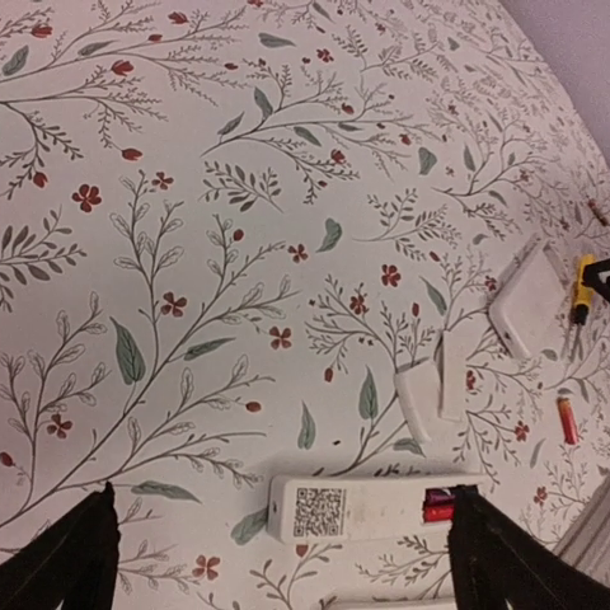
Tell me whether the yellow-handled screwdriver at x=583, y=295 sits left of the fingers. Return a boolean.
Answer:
False
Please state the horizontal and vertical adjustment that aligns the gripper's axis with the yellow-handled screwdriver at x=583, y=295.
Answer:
Right: 30.4 centimeters, down: 6.7 centimeters
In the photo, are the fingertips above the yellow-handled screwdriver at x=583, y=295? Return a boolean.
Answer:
False
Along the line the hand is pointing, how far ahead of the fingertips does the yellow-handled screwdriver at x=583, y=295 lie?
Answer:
27.4 centimeters
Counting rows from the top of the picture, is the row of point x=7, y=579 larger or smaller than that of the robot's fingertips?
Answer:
Larger
